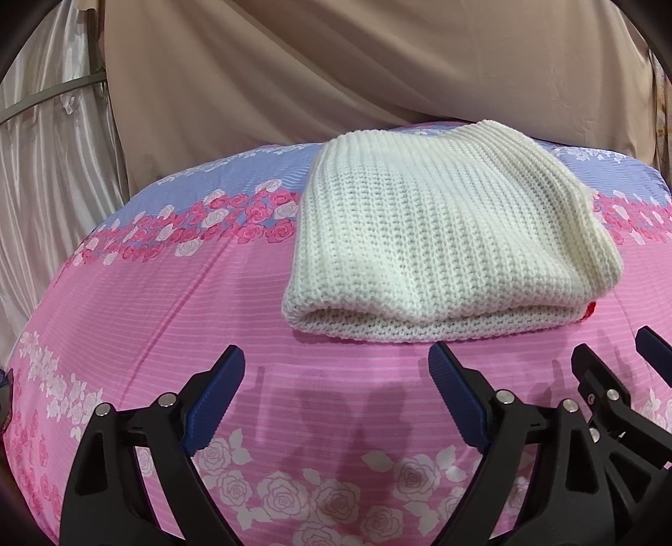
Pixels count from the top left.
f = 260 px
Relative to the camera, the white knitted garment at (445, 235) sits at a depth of 13.4 centimetres.
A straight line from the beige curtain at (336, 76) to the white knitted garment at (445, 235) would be 46.3 centimetres long.
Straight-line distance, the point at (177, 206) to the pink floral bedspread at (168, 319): 25.6 centimetres.
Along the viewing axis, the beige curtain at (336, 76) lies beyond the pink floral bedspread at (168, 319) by 22.0 centimetres.
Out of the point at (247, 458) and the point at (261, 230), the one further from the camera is the point at (261, 230).
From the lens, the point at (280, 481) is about 9.8 centimetres away.
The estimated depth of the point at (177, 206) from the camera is 35.3 centimetres.
